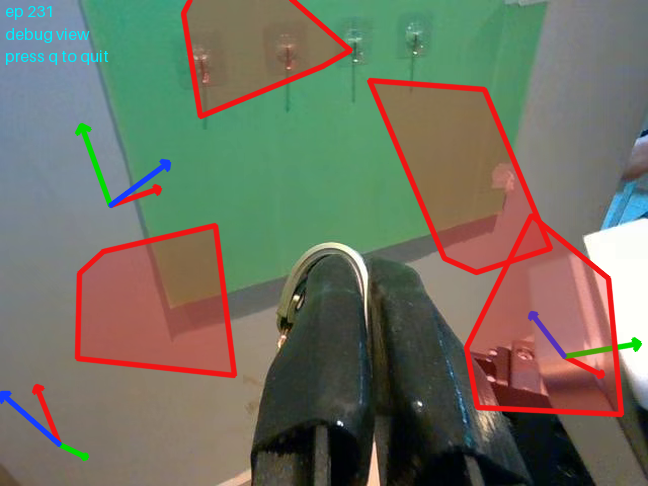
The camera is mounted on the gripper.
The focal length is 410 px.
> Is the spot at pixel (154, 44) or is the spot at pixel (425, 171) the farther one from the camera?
The spot at pixel (425, 171).
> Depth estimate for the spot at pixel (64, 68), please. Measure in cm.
Around 38.0cm.
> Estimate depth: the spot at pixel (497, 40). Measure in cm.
56.7cm or so.
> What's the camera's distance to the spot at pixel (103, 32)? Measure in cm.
About 37.3cm.
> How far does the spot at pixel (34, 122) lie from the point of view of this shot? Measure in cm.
Its depth is about 39.2cm.
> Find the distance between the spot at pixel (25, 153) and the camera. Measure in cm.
Its depth is about 40.2cm.
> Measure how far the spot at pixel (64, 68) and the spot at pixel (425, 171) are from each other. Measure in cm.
I'd say 46.6cm.
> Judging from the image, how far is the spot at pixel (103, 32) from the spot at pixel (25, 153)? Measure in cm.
Roughly 14.0cm.
